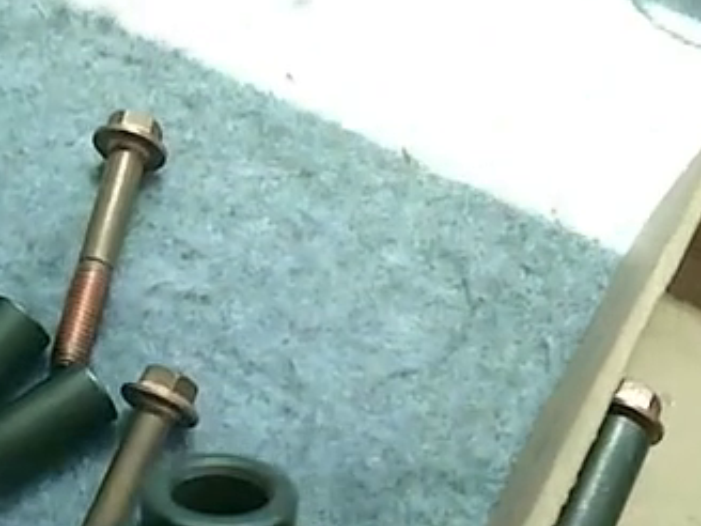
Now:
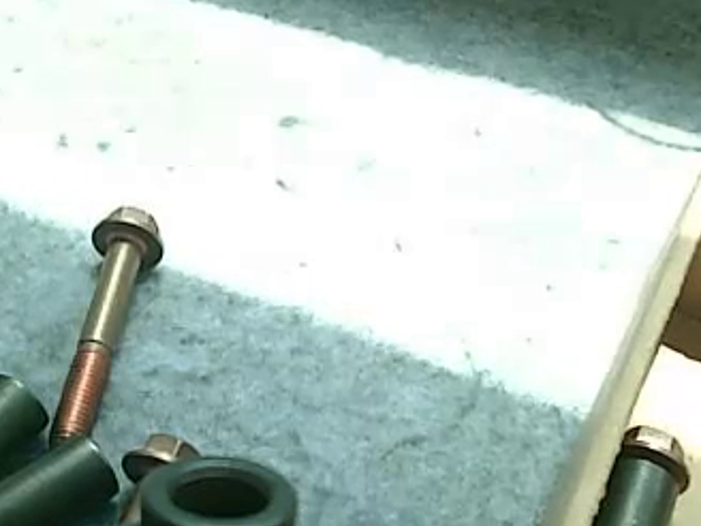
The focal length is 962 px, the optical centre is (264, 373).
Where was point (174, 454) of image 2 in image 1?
[171, 388]
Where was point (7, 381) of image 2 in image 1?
[8, 305]
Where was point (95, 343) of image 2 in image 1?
[95, 261]
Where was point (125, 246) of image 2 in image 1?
[126, 155]
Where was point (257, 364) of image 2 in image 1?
[257, 284]
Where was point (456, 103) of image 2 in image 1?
out of view
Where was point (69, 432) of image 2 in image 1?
[69, 357]
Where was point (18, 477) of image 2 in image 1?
[21, 407]
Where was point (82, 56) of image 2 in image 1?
out of view
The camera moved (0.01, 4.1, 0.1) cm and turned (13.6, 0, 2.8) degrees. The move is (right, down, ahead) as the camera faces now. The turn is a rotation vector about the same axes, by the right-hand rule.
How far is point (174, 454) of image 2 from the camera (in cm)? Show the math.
In image 1: (171, 388)
Lens distortion: small
Without the rotation = (171, 388) rotated by (-13.6, 0, -2.8) degrees = (175, 626)
Disparity in y = 626 − 454 = 172 px
Pixels from centre = 626 − 373 = 253 px
Depth = (focal length × move down − pixels from centre × move ahead) / disparity = (962 × 4.1 − 253 × 0.1) / 172 = (3944.2 − 25.3) / 172 = 3918.9 / 172 = 22.8 cm
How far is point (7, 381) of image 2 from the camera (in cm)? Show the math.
In image 1: (8, 305)
Lens distortion: small
Without the rotation = (8, 305) rotated by (-13.6, 0, -2.8) degrees = (7, 548)
Disparity in y = 548 − 381 = 167 px
Pixels from centre = 548 − 373 = 175 px
Depth = (focal length × move down − pixels from centre × move ahead) / disparity = (962 × 4.1 − 175 × 0.1) / 167 = (3944.2 − 17.5) / 167 = 3926.7 / 167 = 23.5 cm
